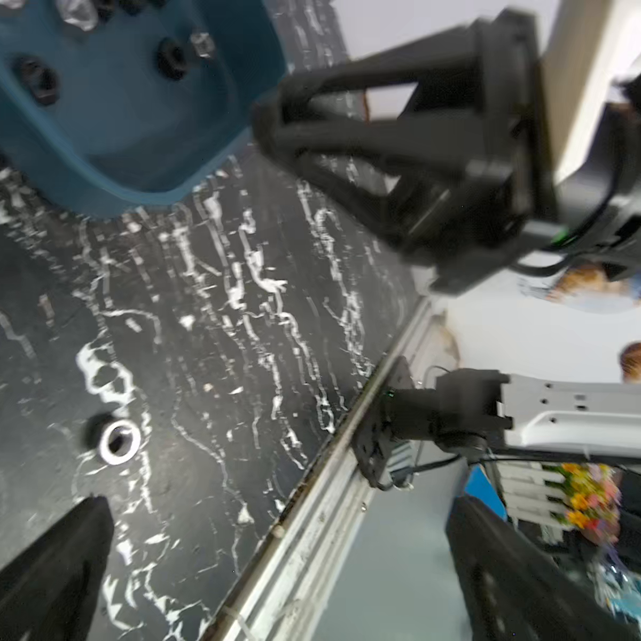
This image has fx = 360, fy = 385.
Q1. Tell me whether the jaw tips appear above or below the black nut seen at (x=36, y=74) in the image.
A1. In the image, the jaw tips are below the black nut seen at (x=36, y=74).

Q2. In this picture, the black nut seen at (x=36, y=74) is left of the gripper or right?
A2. The answer is left.

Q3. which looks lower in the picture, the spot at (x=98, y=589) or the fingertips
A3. The spot at (x=98, y=589) is lower in the picture.

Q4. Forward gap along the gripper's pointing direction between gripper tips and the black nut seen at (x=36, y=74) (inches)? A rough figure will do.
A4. I'd say 7 in.

